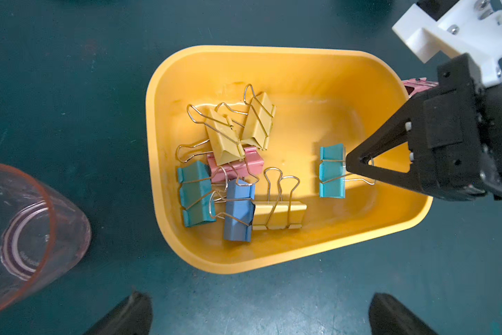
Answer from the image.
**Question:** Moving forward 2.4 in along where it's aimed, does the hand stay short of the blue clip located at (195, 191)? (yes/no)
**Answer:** yes

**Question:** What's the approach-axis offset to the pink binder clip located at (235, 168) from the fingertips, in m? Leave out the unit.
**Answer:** 0.132

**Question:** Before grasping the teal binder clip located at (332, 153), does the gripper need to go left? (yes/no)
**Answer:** no

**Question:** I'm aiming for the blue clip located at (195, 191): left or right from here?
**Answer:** left

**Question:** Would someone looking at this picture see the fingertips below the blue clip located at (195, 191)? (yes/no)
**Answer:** yes

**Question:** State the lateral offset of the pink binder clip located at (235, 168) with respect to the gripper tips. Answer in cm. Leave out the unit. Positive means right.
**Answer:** -2.3

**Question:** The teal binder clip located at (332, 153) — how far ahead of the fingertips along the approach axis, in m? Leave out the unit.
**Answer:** 0.173

